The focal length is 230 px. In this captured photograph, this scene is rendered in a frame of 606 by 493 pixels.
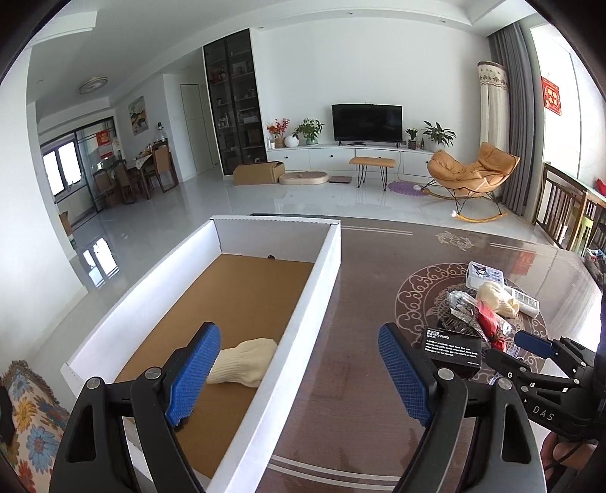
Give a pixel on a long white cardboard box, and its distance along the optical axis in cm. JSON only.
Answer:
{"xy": [303, 303], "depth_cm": 29.5}

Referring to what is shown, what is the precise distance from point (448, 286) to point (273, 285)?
1.227ft

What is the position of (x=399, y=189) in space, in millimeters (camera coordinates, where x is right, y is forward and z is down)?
(1199, 2478, -846)

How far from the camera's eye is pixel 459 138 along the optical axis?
82.40 inches

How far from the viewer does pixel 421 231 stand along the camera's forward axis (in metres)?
0.611

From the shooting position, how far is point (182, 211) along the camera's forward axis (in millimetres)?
2709

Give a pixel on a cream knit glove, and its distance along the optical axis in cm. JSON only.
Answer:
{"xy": [244, 360], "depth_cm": 27.6}

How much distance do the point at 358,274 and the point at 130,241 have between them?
274.9 cm

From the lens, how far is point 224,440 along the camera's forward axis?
0.732 ft

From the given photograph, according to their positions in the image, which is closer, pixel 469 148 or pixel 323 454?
pixel 323 454

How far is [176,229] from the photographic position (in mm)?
2272

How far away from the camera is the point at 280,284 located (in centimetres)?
47.5

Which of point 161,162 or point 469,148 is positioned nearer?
point 469,148

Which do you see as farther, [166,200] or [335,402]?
[166,200]

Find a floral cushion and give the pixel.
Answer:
[34,410]

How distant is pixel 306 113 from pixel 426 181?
5.829ft

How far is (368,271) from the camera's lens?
1.625 ft

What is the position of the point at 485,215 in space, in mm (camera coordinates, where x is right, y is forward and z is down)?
(1863, 1730, -449)

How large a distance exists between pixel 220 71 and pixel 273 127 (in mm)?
1369

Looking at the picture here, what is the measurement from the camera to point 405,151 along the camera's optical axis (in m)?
2.362
